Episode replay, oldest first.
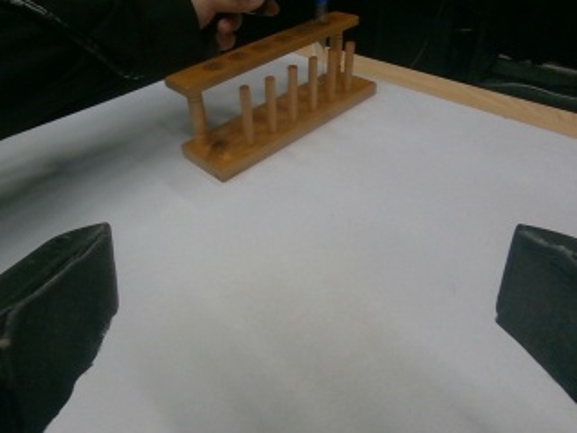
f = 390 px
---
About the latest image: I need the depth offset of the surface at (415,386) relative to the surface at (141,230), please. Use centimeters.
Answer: Around -9.9 cm.
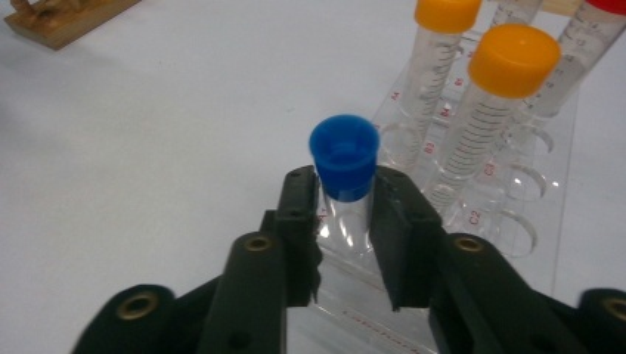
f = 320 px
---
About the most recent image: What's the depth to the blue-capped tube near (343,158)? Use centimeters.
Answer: Around 7.5 cm.
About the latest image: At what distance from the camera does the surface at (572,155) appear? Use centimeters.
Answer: Around 21.7 cm.
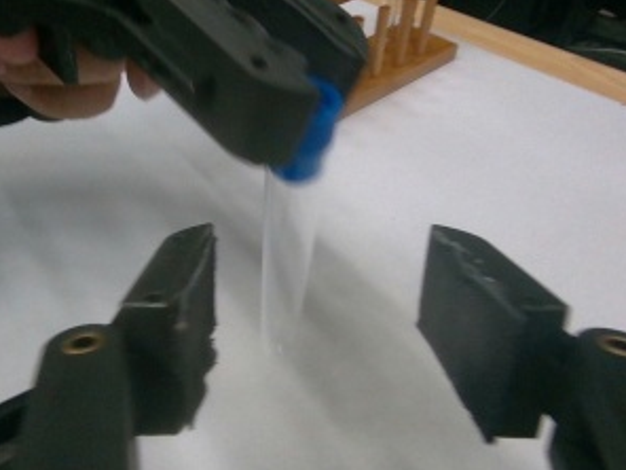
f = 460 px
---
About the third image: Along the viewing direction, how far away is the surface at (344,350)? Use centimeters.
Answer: Around 24.0 cm.
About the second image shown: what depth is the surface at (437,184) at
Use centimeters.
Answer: Around 13.3 cm.
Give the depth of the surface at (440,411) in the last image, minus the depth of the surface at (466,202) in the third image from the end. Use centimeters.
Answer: -11.1 cm.
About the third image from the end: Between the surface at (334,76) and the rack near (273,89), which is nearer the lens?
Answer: The rack near (273,89).
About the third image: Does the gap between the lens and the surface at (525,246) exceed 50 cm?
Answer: No.
